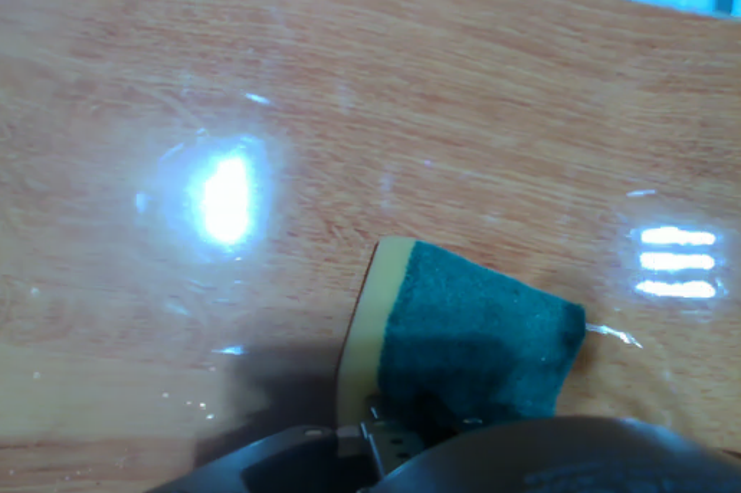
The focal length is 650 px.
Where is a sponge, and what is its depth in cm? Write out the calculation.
Position in the image: (464, 338)
Endpoints: (351, 323), (559, 392)
Size in the image = sqrt((559 - 351)^2 + (392 - 323)^2) = 219 px
Actual size ≈ 7.7 cm
Depth = focal length * actual size / size in the image = 650 * 7.7 / 219 = 22.9 cm
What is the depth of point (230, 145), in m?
0.241
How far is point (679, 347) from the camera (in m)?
0.258
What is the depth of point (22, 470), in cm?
23.3
